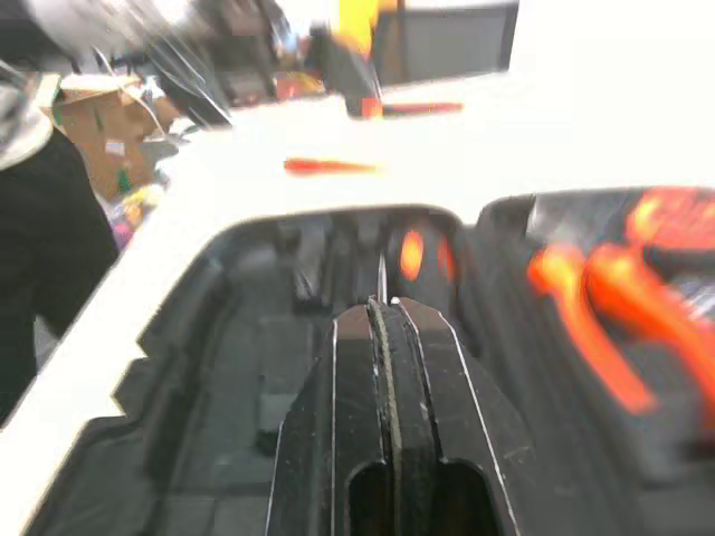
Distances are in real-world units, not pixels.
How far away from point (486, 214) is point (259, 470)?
17.2cm

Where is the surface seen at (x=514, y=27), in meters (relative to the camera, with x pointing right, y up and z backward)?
(0.370, 0.557, -1.006)

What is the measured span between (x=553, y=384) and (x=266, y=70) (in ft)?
0.699

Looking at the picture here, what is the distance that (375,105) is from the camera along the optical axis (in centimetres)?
23.4

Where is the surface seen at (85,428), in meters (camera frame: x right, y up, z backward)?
(-0.093, -0.056, -0.149)

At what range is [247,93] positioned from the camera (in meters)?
0.243

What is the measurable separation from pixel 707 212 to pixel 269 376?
221 mm

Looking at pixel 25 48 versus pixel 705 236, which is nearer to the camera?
pixel 705 236

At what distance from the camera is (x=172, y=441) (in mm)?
158

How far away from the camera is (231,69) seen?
0.234 m

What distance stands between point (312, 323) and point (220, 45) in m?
0.152

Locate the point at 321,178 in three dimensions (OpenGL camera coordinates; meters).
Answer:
(-0.031, 0.079, -0.391)

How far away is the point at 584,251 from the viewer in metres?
0.206

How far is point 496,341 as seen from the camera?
0.164 m

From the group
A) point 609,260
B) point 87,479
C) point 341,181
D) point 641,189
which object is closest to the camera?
point 87,479

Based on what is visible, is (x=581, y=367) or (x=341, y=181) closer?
(x=581, y=367)

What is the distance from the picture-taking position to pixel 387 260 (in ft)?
0.739

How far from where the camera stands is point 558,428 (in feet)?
0.433

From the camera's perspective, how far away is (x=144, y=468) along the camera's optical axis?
0.143 metres

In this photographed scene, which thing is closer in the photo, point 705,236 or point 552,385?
point 552,385

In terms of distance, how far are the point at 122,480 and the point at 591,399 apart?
0.152 metres

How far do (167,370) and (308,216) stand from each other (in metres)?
0.127

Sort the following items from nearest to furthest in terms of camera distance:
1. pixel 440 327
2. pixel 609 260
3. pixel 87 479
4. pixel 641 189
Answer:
pixel 440 327, pixel 87 479, pixel 609 260, pixel 641 189
